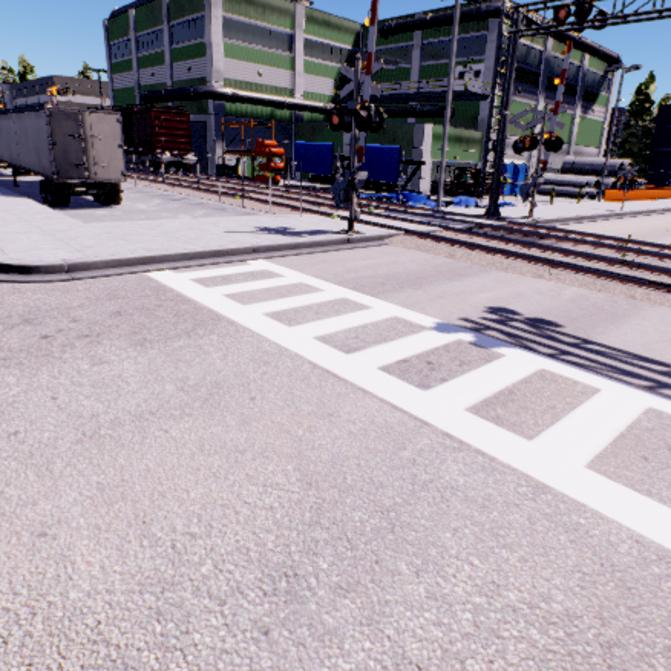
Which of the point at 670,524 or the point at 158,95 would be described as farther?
the point at 158,95

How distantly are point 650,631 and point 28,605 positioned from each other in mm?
3756

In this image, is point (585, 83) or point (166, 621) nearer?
point (166, 621)

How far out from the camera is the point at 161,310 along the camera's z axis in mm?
8536

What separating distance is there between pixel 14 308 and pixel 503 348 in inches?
306

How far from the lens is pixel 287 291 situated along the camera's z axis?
32.4ft

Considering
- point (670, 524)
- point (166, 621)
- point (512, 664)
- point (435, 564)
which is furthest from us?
point (670, 524)

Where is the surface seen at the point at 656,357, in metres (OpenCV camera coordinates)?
(4.92, 0.33, 7.09)

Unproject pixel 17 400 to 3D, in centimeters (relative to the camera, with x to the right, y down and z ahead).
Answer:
(-330, 65, 557)

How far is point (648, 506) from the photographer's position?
4000mm

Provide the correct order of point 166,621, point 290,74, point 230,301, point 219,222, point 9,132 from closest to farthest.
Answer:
point 166,621 < point 230,301 < point 219,222 < point 9,132 < point 290,74

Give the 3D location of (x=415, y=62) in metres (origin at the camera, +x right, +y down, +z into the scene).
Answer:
(7.40, -25.11, 42.77)

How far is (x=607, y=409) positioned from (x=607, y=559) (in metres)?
2.52

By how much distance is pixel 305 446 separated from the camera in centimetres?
480

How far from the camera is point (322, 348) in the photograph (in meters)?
7.12

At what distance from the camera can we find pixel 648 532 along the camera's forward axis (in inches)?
147

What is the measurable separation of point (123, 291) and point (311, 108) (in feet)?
134

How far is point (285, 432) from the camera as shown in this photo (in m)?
5.03

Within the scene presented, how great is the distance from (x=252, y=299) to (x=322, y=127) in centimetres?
3803

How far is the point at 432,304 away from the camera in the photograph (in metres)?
9.39

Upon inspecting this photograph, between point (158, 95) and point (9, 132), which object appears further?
point (158, 95)

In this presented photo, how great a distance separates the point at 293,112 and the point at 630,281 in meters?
40.9

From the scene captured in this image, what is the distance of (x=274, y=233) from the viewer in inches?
587
